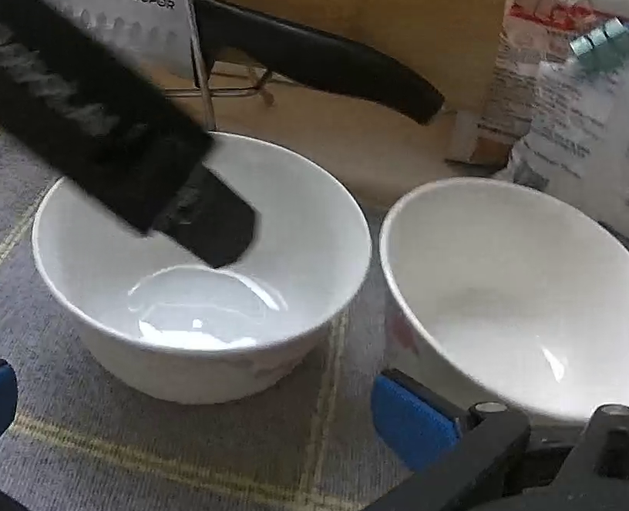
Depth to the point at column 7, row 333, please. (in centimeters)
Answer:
19.3 centimeters
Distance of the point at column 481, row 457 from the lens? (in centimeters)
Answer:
8.1 centimeters
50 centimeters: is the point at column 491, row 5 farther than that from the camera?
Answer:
no
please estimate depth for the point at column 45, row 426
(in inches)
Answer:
6.7 inches
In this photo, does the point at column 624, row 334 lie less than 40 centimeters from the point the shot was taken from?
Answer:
yes
